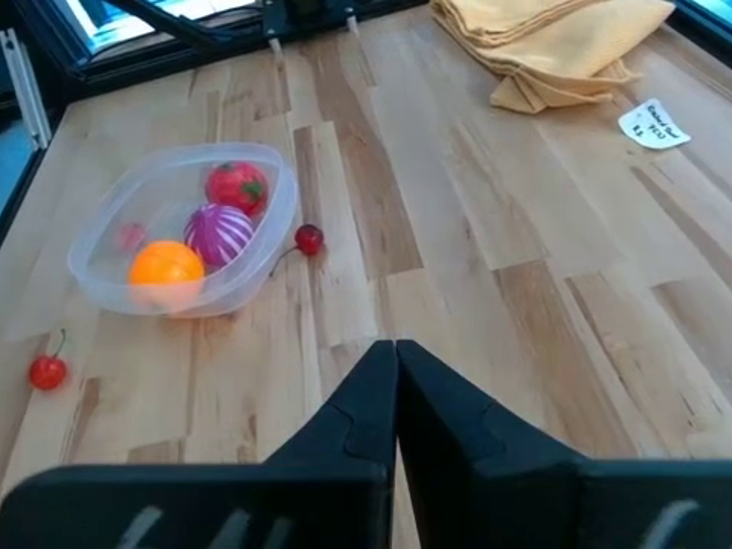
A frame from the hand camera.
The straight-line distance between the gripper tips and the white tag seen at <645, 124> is 42.6 cm.
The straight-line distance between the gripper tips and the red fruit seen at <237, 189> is 33.5 cm.
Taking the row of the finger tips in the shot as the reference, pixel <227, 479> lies below it.
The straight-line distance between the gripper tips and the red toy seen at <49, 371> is 34.6 cm.
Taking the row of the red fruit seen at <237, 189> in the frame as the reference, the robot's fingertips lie below it.
